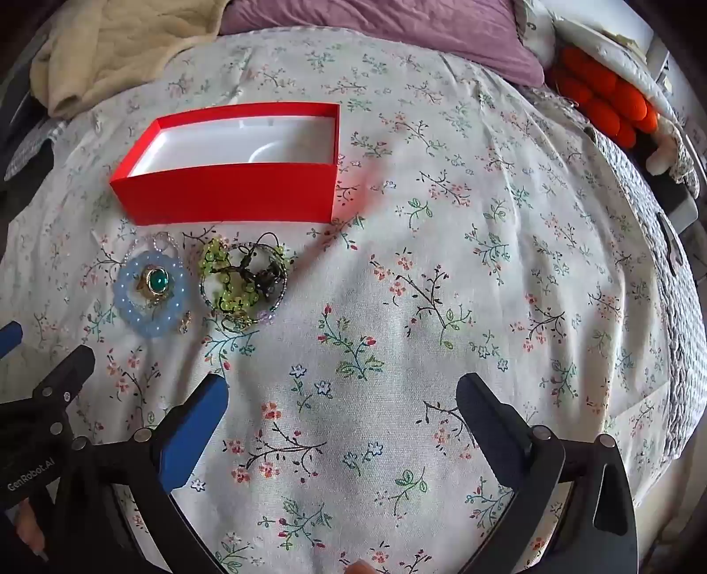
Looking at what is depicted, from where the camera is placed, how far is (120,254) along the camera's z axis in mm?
174

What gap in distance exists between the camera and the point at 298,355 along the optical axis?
165 millimetres

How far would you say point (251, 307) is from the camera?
6.80 inches

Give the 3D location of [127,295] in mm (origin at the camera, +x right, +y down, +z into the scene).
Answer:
(-173, -2, 164)

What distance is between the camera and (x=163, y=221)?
18.8 centimetres

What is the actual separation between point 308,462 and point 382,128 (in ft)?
1.03

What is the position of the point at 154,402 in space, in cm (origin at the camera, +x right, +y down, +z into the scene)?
(-12.4, 6.7, 13.5)

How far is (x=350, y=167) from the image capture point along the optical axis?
0.773 ft

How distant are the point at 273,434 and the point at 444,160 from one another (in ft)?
0.95

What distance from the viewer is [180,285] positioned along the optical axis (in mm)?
172

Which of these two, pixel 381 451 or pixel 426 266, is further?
pixel 426 266

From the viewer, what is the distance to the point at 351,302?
17.8 centimetres

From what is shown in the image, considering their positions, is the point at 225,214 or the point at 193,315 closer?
the point at 193,315

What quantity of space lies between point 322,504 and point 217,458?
0.221ft

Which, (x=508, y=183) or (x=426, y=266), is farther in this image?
(x=508, y=183)

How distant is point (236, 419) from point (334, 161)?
170 mm

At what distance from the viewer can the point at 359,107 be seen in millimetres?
269
